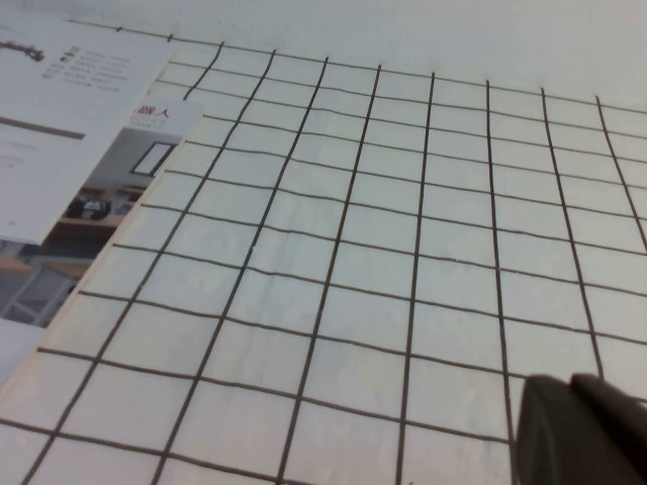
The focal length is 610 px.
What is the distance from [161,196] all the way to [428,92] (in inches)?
10.16

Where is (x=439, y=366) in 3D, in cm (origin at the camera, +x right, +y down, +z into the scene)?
(5.9, 5.5, 30.8)

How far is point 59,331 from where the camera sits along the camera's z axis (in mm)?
298

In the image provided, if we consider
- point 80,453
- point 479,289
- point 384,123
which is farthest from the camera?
point 384,123

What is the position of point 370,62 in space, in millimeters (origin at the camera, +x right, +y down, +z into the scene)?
(44, -175, 557)

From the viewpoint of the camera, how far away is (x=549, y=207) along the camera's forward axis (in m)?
0.420

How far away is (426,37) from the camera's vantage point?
53.6cm

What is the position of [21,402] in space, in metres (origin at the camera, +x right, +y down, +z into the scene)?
(-0.130, 0.064, 0.268)

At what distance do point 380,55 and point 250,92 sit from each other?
13.0 cm

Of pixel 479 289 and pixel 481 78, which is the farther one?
pixel 481 78

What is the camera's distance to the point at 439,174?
43.9cm

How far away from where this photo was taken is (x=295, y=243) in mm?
368

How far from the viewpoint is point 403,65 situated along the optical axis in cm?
55.4

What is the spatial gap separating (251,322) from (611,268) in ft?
0.734

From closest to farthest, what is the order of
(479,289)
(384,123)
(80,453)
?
(80,453)
(479,289)
(384,123)

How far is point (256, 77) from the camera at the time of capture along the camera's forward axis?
0.526m

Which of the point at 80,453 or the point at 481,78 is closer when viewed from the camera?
the point at 80,453

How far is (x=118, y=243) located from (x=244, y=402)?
0.429 ft

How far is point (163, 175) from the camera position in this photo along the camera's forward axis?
0.407 meters

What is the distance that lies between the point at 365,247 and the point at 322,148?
11.2 centimetres

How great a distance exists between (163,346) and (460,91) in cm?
35.8

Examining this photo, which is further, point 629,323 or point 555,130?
point 555,130

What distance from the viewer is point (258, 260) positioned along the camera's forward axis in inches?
13.94
